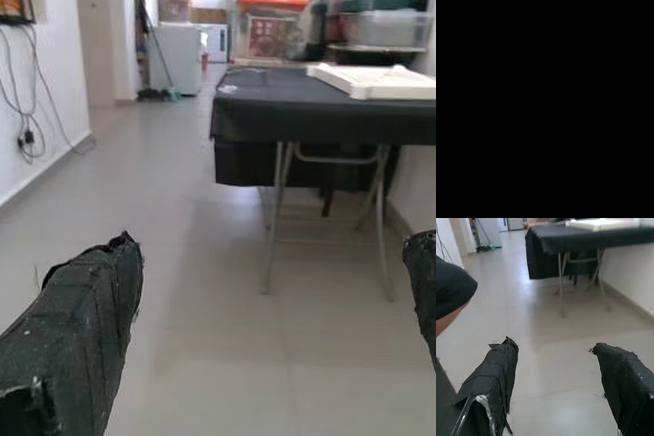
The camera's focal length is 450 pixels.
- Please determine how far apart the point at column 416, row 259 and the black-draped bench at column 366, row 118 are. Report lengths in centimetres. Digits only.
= 111
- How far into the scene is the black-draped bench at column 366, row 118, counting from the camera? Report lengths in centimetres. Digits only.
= 113
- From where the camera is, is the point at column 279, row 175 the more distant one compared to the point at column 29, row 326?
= Yes
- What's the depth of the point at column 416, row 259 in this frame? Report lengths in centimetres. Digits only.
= 10
